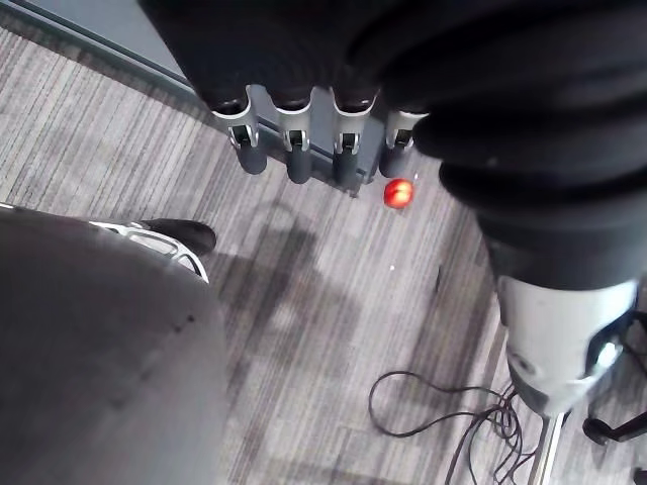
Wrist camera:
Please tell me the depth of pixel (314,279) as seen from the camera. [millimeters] 627
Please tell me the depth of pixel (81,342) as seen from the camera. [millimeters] 94
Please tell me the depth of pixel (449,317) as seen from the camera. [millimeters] 728
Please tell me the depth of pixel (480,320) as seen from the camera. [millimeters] 758
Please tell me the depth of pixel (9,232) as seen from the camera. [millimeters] 101
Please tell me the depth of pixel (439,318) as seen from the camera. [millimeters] 720
